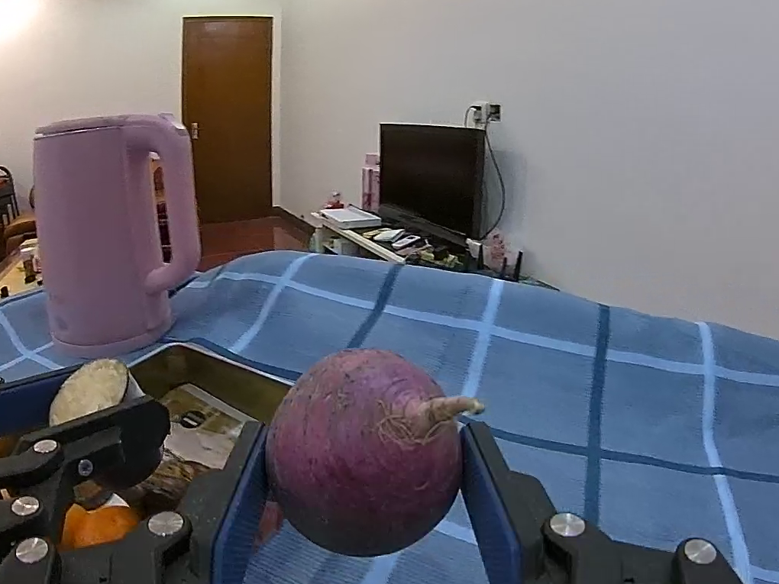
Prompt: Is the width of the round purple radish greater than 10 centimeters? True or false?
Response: False.

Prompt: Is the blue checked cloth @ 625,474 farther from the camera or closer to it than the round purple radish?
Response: Farther.

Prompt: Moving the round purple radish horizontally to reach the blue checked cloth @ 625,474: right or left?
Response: Right.

